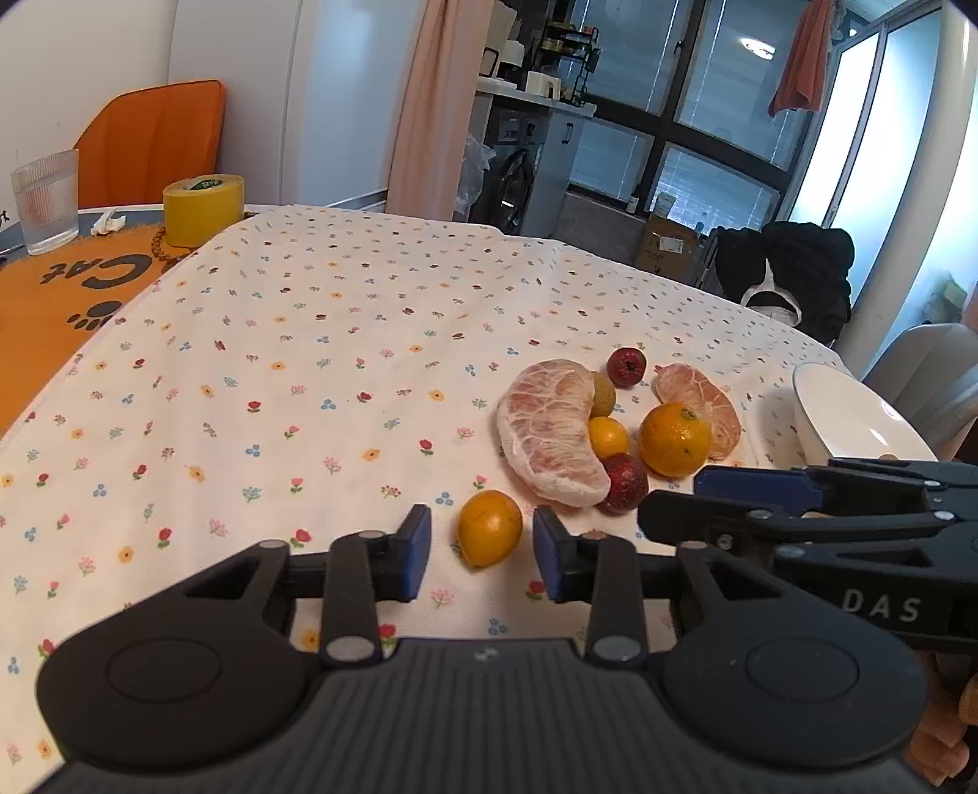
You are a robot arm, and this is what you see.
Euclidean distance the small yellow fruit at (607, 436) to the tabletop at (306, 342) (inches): 6.6
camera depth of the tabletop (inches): 9.4
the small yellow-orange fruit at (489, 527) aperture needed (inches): 1.1
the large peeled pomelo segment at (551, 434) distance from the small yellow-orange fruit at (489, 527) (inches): 2.3
